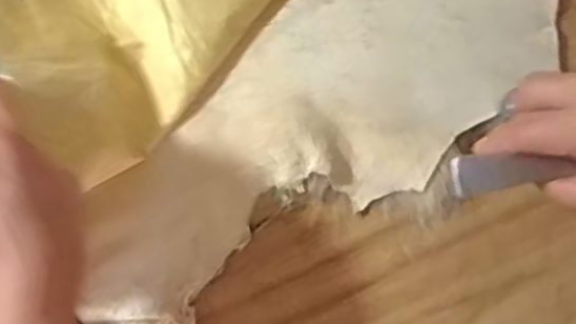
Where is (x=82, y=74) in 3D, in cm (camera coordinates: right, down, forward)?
(-12.3, -5.3, 44.7)

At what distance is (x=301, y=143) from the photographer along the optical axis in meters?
0.473

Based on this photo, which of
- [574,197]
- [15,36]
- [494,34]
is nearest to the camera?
[574,197]

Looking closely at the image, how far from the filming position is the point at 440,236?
47.8 cm

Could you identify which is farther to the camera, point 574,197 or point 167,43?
point 167,43

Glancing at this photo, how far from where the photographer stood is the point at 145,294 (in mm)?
472

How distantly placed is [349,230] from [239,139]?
9.2cm

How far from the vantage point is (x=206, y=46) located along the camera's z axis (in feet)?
1.564

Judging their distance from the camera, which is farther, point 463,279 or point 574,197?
point 463,279

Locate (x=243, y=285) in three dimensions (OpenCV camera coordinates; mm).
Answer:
(-28, 78, 472)

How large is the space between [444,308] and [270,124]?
16.0cm

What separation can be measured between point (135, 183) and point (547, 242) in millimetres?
267

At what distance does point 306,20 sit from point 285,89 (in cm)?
5.0

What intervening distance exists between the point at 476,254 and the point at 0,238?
287 millimetres

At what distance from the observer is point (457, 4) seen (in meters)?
0.495

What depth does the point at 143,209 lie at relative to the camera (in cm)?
47.9

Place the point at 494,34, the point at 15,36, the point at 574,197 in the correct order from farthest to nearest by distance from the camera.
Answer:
the point at 494,34, the point at 15,36, the point at 574,197

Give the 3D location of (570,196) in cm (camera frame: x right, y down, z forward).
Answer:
(14.7, 1.8, 38.5)

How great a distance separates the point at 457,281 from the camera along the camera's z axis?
1.550ft

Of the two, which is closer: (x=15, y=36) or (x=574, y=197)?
(x=574, y=197)

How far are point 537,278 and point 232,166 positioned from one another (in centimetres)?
20.7

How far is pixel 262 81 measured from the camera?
19.16 inches

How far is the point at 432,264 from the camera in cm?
47.5
